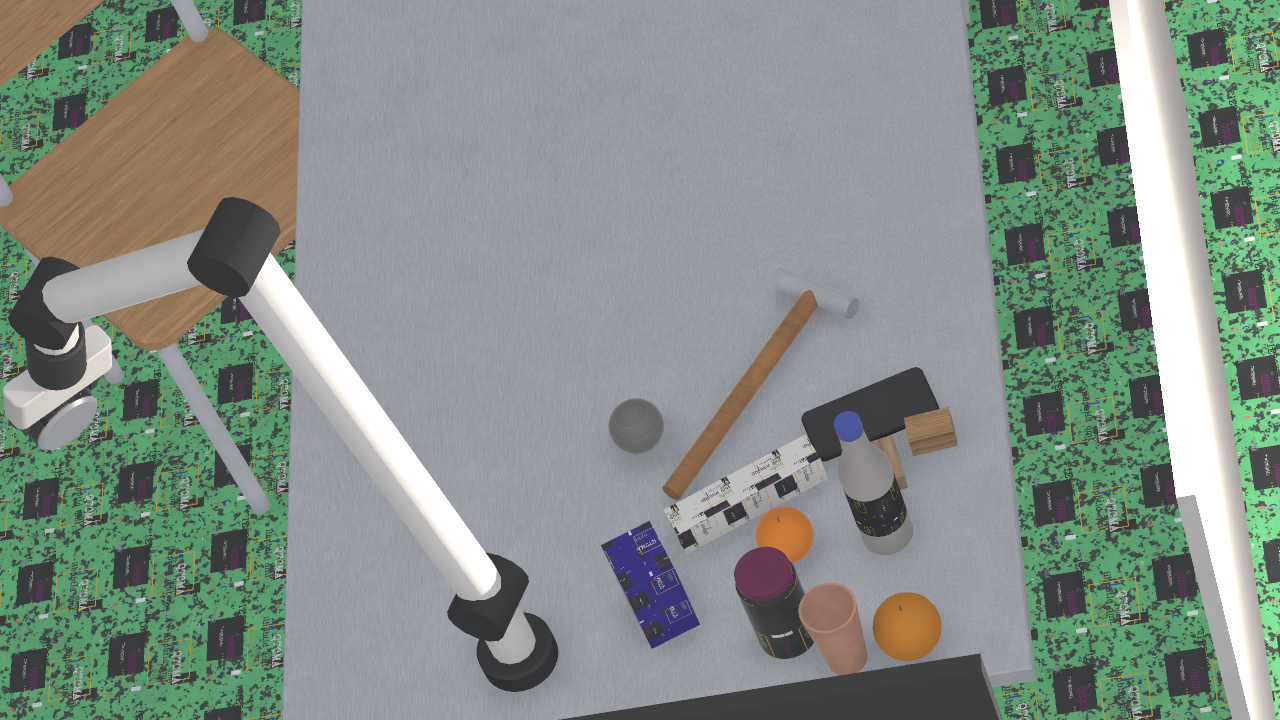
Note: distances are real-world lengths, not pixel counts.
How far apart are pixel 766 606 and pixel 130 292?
80.2 centimetres

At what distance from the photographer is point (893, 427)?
178.69 inches

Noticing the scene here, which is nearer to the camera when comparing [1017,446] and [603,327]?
[603,327]

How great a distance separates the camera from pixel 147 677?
565.4 cm

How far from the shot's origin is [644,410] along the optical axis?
15.011ft

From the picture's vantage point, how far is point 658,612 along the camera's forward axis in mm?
4408

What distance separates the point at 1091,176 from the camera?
575.0 centimetres

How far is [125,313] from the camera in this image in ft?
17.886

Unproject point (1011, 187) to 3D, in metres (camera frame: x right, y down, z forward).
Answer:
(0.554, -0.257, 5.776)

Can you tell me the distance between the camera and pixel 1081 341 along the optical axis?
18.321 feet

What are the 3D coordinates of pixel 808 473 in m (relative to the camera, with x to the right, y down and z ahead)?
(0.196, 0.132, 4.506)

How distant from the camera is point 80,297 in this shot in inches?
161.33

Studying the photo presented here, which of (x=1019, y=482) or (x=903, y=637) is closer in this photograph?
(x=903, y=637)

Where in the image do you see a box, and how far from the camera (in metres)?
(650, 584), 4.364 metres

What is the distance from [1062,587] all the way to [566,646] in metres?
1.097

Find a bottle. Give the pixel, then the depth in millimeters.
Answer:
[871,489], 4341 millimeters

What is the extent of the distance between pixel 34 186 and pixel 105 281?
162.3 centimetres

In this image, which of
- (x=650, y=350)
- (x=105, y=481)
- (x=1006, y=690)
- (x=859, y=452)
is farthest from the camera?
(x=105, y=481)

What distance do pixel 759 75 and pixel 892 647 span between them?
0.912m
